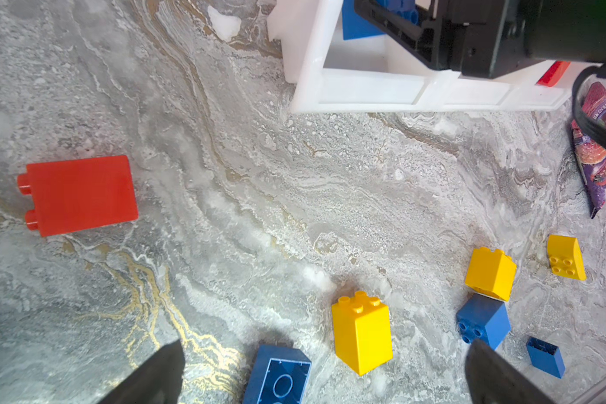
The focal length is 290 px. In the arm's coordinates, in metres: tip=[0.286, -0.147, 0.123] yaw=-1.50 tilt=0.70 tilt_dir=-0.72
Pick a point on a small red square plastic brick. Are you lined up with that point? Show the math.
Small red square plastic brick: pixel (80, 190)
Spot straight below the gripper: (231, 275)
Gap right in the image ≈ -0.075 m
Gap up in the image ≈ 0.051 m
Image right, in the arm's axes = (cos(yaw), sin(yaw)) = (cos(-1.50), sin(-1.50)) = (0.071, -0.997)
Image up, in the arm's axes = (-sin(yaw), cos(yaw)) = (0.997, 0.071)
Move = gap right × image right + gap up × image up = -0.075 × (0.071, -0.997) + 0.051 × (0.997, 0.071) = (0.046, 0.078) m
Target = tip + move = (0.286, -0.147) + (0.046, 0.078) = (0.332, -0.069) m
Length of the move = √(0.046² + 0.078²) = 0.091 m
Lined up (within 0.02 m)? 0.091 ≥ 0.02, so no
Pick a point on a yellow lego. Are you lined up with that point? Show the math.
Yellow lego: pixel (360, 313)
Spot straight below the gripper: (231, 275)
Gap right in the image ≈ 0.084 m
Gap up in the image ≈ -0.031 m
Image right, in the arm's axes = (cos(yaw), sin(yaw)) = (cos(-1.50), sin(-1.50)) = (0.071, -0.997)
Image up, in the arm's axes = (-sin(yaw), cos(yaw)) = (0.997, 0.071)
Move = gap right × image right + gap up × image up = 0.084 × (0.071, -0.997) + (-0.031) × (0.997, 0.071) = (-0.025, -0.086) m
Target = tip + move = (0.286, -0.147) + (-0.025, -0.086) = (0.261, -0.233) m
Length of the move = √((-0.025)² + (-0.086)²) = 0.090 m
Lined up (within 0.02 m)? 0.090 ≥ 0.02, so no
